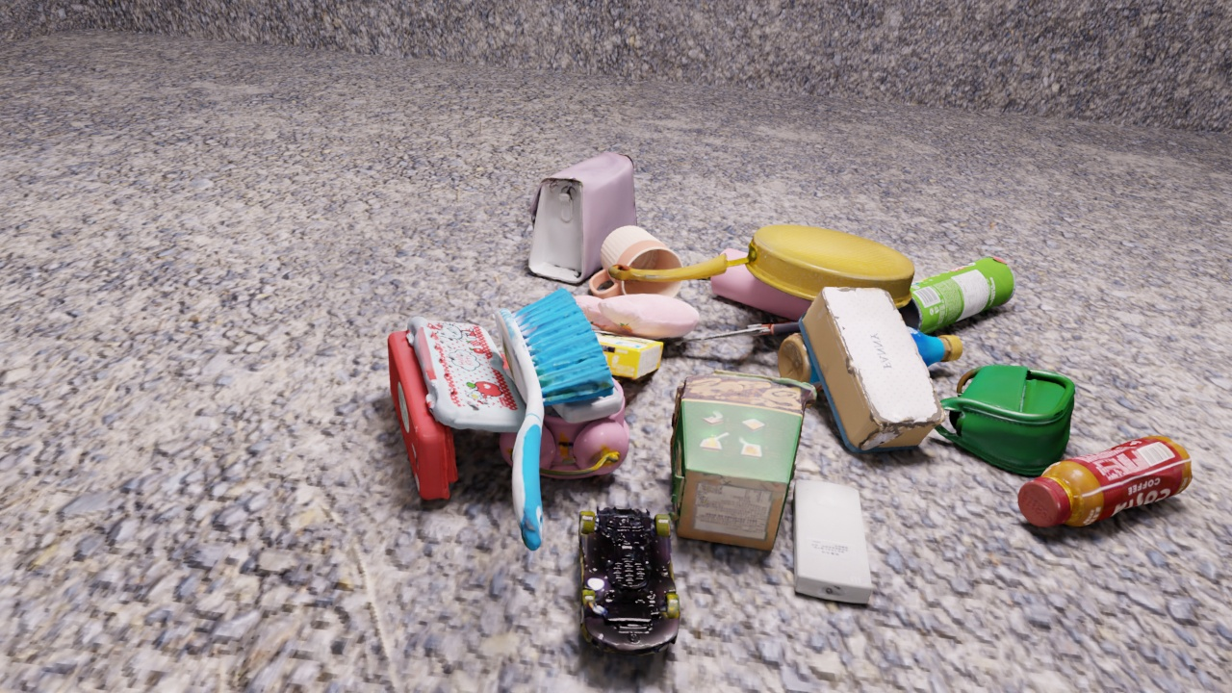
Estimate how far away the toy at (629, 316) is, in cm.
100.6
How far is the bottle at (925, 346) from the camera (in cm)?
97.7
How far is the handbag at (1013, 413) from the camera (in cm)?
88.4
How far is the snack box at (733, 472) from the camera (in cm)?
72.2
